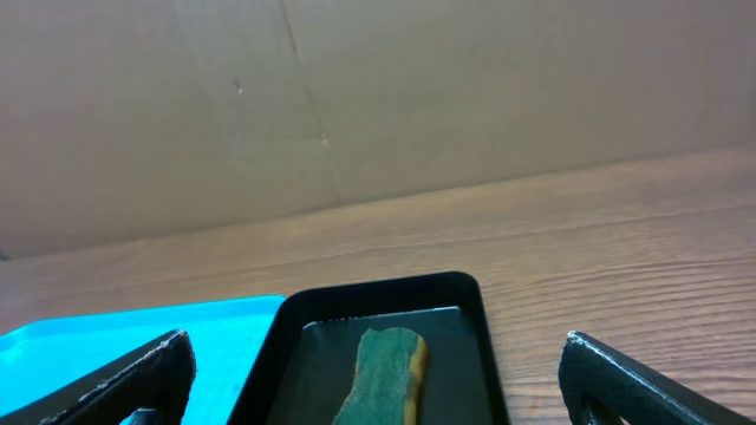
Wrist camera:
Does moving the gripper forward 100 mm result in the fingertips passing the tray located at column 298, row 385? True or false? false
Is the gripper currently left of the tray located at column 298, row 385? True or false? false
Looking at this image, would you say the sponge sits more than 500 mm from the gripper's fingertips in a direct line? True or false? false
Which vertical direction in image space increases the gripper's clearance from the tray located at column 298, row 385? up
